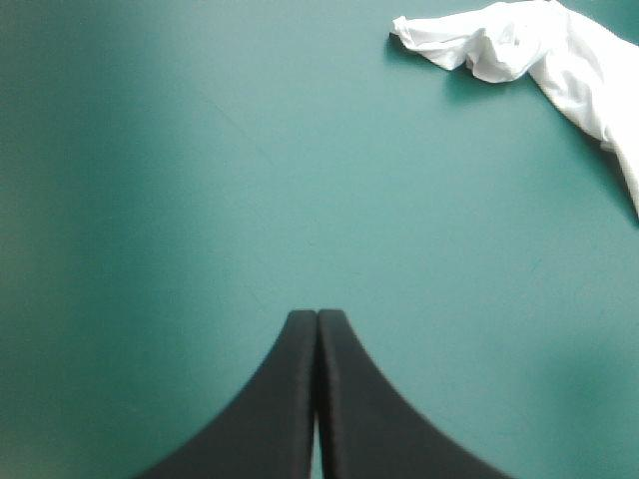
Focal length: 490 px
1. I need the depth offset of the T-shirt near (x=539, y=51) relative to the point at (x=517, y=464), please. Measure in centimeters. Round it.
The T-shirt near (x=539, y=51) sits 18 centimeters further back.
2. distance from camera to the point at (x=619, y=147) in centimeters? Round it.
Roughly 50 centimeters.
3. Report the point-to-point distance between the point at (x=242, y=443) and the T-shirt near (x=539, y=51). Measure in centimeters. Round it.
approx 59 centimeters
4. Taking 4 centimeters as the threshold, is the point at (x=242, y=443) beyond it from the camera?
Yes
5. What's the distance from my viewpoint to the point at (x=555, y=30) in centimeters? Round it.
I'd estimate 57 centimeters.
